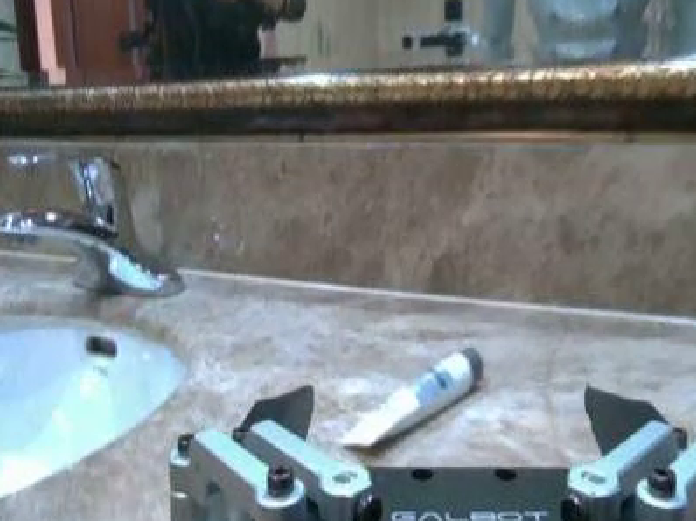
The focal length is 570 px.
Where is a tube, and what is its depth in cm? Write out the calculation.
Position in the image: (420, 397)
Opposite edges: (349, 447), (481, 359)
Size in the image = sqrt((481 - 349)^2 + (447 - 359)^2) = 159 px
True size: about 11.3 cm
Depth = focal length * true size / size in the image = 570 * 11.3 / 159 = 40.5 cm
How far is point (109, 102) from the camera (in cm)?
72.6
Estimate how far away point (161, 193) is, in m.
0.720
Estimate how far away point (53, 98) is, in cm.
76.3
